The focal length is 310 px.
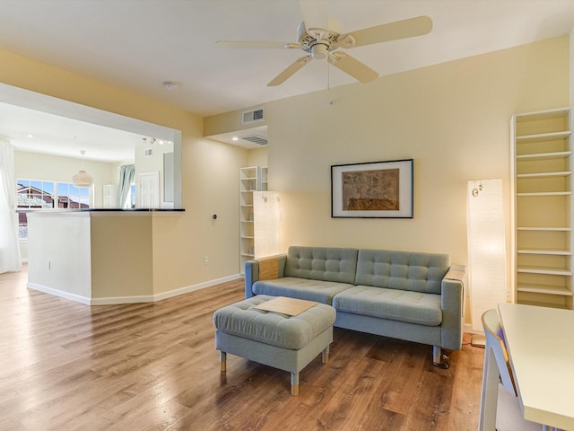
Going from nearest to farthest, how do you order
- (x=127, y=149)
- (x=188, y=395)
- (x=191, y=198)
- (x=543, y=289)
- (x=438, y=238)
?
1. (x=188, y=395)
2. (x=543, y=289)
3. (x=438, y=238)
4. (x=191, y=198)
5. (x=127, y=149)

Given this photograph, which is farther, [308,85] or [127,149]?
[127,149]

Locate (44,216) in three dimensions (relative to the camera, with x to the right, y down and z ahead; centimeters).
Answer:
(-373, 2, 482)

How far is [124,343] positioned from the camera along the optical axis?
9.86ft

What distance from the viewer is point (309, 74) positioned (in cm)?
363

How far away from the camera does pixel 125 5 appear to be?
2.41 metres

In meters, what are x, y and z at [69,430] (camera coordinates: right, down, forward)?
(-1.25, 1.23, 1.80)

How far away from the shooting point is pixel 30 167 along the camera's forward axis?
7980 mm

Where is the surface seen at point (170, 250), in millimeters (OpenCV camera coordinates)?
(-1743, 518, 4707)

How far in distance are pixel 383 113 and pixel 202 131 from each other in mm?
2999

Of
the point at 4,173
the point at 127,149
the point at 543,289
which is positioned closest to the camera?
the point at 543,289

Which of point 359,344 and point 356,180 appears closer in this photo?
point 359,344

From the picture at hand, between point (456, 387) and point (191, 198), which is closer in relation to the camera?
point (456, 387)

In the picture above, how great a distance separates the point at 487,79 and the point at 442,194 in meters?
1.22

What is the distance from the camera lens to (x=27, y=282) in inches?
213

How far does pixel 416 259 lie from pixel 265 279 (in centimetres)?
169

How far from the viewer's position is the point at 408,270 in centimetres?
329

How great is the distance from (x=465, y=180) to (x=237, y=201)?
150 inches

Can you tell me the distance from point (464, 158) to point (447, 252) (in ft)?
3.32

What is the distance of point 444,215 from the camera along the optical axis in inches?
134

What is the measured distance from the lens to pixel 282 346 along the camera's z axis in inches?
85.0

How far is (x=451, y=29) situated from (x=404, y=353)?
2889mm

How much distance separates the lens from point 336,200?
404cm
